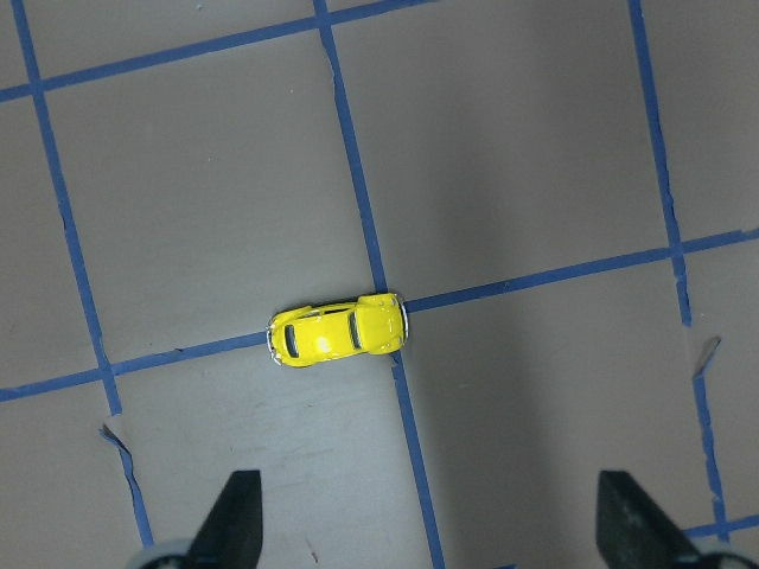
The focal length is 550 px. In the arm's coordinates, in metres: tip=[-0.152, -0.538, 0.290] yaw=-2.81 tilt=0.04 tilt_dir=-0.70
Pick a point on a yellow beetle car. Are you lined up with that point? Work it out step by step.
Yellow beetle car: at (310, 334)
Going straight down, the gripper lands at: (406, 334)
Error right in the image ≈ -0.074 m
Error up in the image ≈ 0.003 m
Image right, in the arm's axes = (cos(yaw), sin(yaw)) = (cos(-2.81), sin(-2.81)) = (-0.946, -0.326)
Image up, in the arm's axes = (-sin(yaw), cos(yaw)) = (0.326, -0.946)
Move = error right × image right + error up × image up = -0.074 × (-0.946, -0.326) + 0.003 × (0.326, -0.946) = (0.071, 0.021) m
Goal = tip + move = (-0.152, -0.538) + (0.071, 0.021) = (-0.081, -0.517) m
Distance to move = √(0.071² + 0.021²) = 0.074 m
Lined up (within 0.02 m)? 0.074 ≥ 0.02, so no
